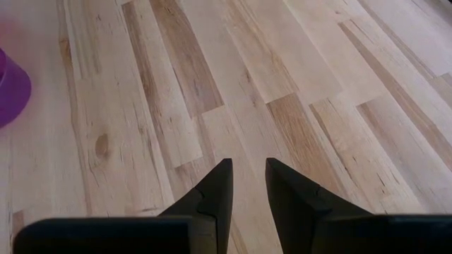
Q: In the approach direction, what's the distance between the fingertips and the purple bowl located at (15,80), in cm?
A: 19.7 centimeters in the pointing direction.
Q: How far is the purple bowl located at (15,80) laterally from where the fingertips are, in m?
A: 0.286 meters to the left.
